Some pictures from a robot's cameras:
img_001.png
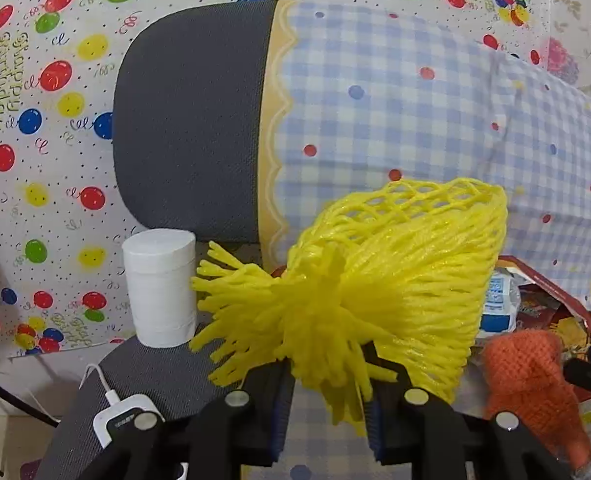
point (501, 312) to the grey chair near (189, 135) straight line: 341 mm
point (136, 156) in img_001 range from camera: 279 mm
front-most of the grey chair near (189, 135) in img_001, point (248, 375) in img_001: Point (248, 375) in img_001
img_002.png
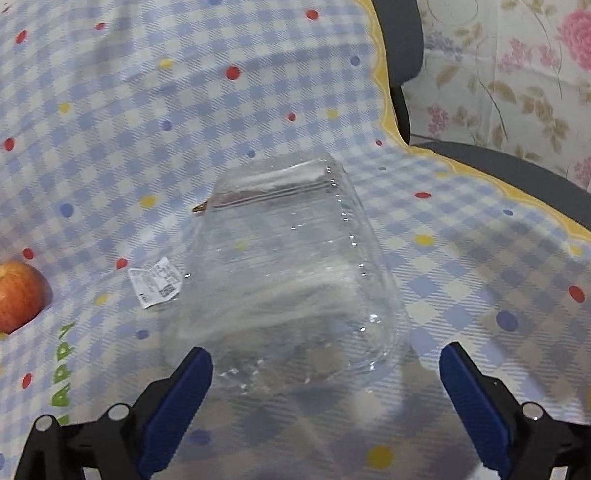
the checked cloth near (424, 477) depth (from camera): 82 mm
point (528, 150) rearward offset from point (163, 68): 155 mm
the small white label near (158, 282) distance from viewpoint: 223 mm
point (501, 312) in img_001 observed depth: 222 mm
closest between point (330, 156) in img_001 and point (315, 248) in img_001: Point (315, 248) in img_001
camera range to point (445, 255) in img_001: 122 mm
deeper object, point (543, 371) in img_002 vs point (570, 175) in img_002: Point (570, 175) in img_002
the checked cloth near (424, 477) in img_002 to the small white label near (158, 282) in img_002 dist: 221 mm
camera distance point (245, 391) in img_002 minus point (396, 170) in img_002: -201 mm
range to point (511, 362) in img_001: 178 mm
